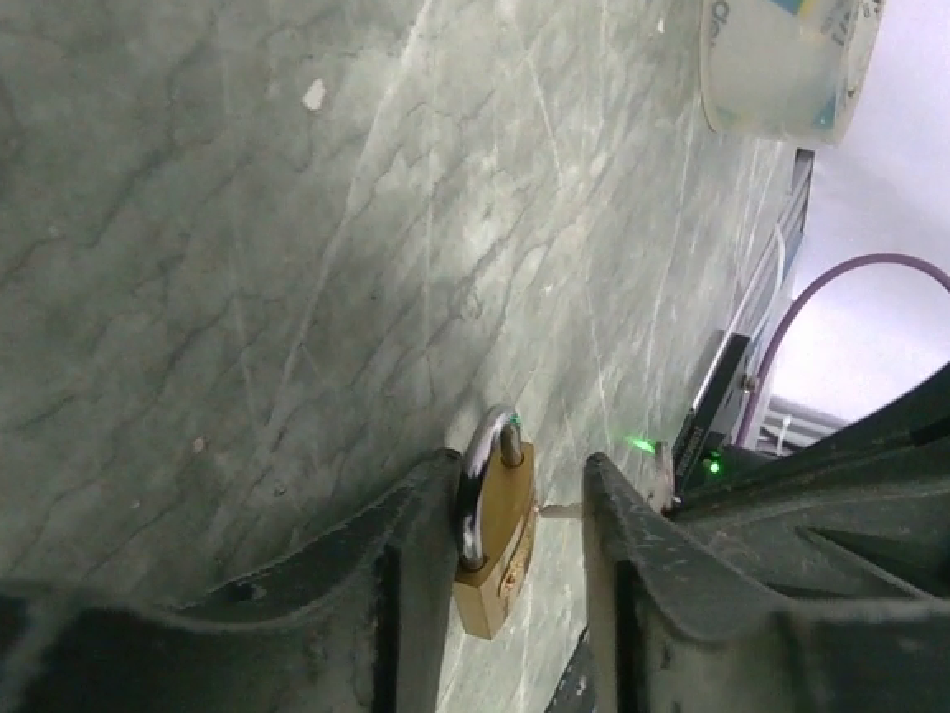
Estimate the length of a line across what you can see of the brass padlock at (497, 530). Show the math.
Actual size ≈ 5.2 cm
Edges: (488, 639), (507, 409)
Size in the image = √((507 - 488)² + (639 - 409)²) = 231 px
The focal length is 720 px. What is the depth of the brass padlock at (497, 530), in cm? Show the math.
Distance from the camera = focal length × actual size / size in the image = 720 × 5.2 / 231 = 16.2 cm
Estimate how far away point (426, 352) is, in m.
0.135
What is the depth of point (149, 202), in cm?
7.7
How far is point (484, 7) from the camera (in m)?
0.122
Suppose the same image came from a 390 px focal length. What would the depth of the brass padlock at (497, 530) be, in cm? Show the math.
Distance from the camera = focal length × actual size / size in the image = 390 × 5.2 / 231 = 8.8 cm
